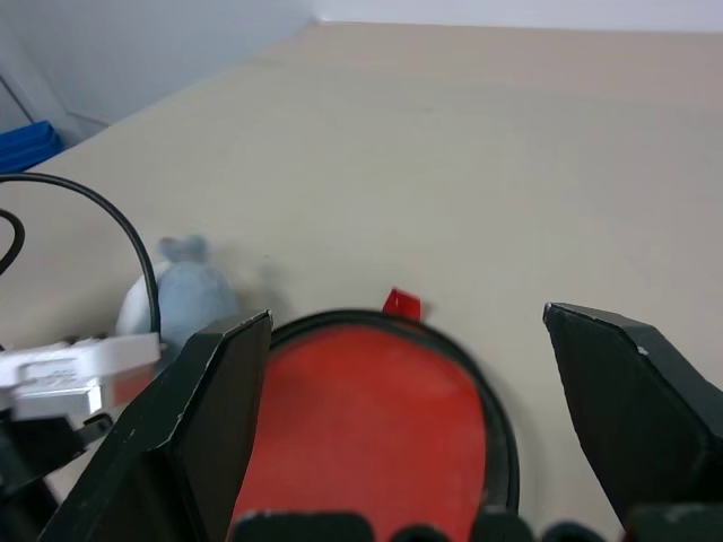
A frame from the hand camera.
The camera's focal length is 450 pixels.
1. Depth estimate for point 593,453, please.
8.2 centimetres
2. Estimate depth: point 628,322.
7.9 centimetres
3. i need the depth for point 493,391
23.5 centimetres
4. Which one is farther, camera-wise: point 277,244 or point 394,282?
point 277,244
